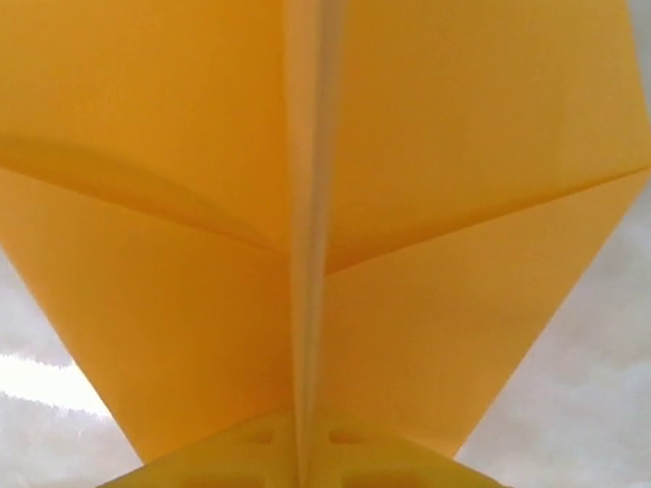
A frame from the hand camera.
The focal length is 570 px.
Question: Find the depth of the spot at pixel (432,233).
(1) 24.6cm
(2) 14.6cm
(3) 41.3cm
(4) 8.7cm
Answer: 4

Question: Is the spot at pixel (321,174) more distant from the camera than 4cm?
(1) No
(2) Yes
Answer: 2

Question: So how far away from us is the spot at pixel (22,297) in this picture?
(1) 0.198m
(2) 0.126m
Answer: 2

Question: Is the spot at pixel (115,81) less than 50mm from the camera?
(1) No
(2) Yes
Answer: 1

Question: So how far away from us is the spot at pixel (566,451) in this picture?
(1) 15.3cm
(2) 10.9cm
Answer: 1

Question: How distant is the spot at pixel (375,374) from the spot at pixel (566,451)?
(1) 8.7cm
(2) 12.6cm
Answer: 1

